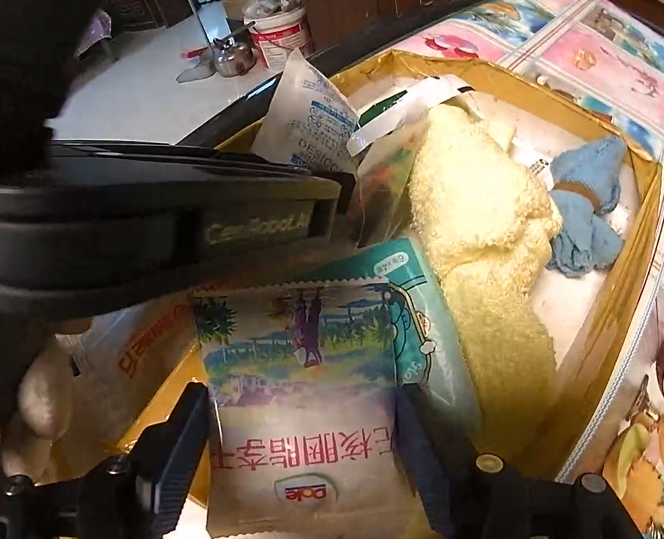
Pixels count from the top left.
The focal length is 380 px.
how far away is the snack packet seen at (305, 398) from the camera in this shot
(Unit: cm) 11.0 cm.
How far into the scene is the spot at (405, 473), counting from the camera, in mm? 107 mm.
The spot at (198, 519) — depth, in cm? 12.0 cm.
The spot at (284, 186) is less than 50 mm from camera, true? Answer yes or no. No.
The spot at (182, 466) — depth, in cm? 8.1 cm.
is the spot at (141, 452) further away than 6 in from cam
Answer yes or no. No.
